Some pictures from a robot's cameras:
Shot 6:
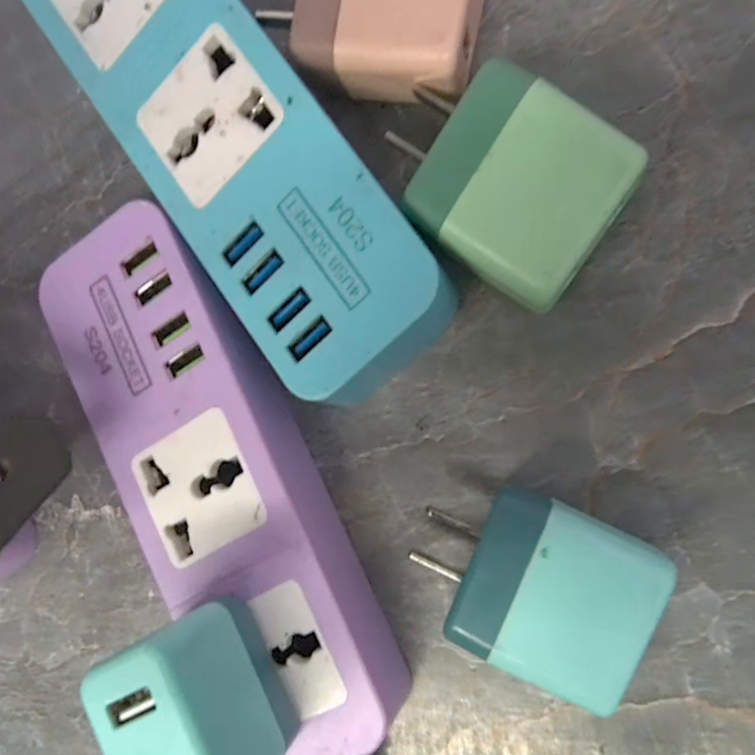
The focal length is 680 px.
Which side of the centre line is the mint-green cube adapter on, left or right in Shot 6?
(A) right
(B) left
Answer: (A) right
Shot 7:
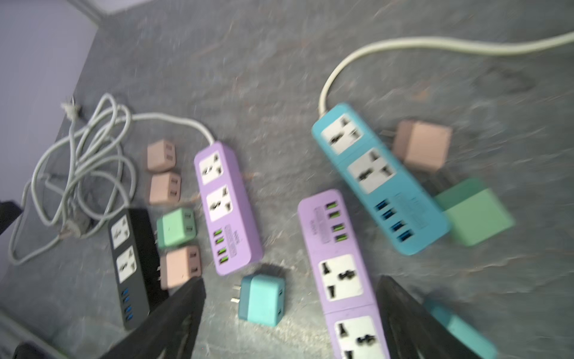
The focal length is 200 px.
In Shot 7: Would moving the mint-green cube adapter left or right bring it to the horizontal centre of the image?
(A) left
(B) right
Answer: (B) right
